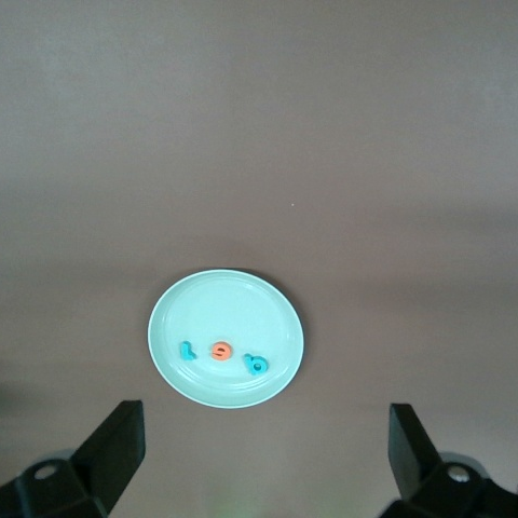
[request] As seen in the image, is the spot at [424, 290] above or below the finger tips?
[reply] above
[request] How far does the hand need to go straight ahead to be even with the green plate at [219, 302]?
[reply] approximately 0.372m
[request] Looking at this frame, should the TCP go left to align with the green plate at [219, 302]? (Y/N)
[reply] Y
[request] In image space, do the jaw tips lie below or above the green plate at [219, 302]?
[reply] below
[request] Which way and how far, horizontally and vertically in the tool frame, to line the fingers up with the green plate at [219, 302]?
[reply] left 0.086m, down 0.037m
